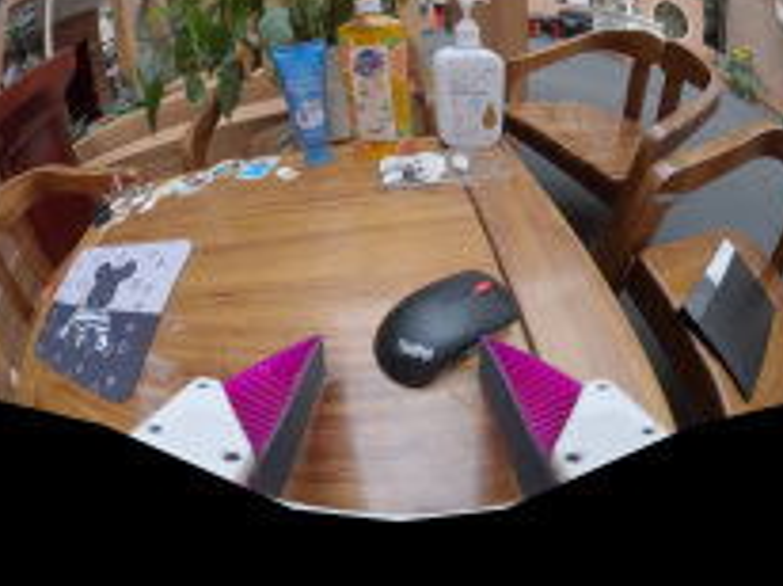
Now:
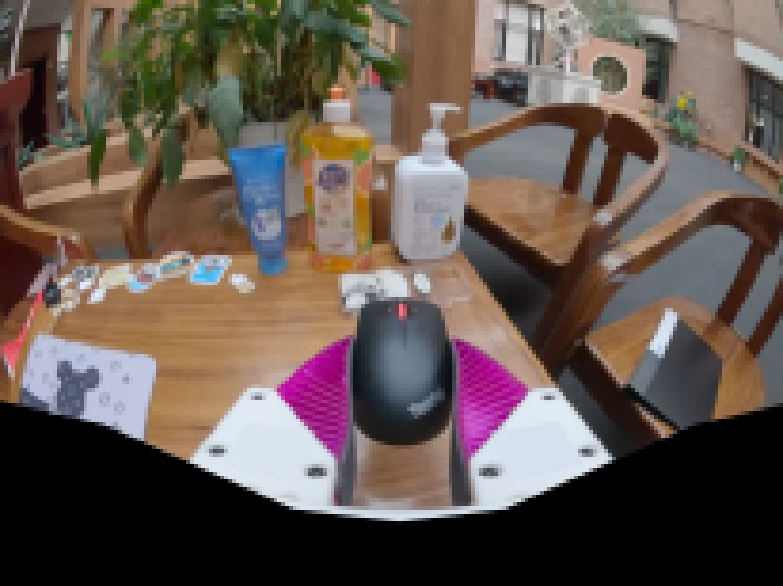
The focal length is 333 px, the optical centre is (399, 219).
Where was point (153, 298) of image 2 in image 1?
[201, 196]
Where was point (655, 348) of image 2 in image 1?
[712, 274]
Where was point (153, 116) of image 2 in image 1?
[208, 58]
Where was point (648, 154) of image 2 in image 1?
[701, 81]
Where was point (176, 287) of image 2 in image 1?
[224, 185]
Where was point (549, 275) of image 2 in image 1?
[608, 193]
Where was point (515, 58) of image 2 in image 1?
[577, 0]
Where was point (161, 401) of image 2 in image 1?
[189, 275]
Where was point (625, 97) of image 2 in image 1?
[686, 43]
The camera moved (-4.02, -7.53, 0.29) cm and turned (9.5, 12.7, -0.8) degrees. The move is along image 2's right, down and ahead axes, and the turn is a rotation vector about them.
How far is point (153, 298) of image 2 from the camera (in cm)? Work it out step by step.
Same point in image 1: (201, 196)
Lens distortion: too large to triangulate
Estimated depth ≈ 32.5 cm
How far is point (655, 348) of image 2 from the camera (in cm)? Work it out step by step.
Same point in image 1: (712, 274)
Lens distortion: too large to triangulate
Estimated depth ≈ 45.3 cm
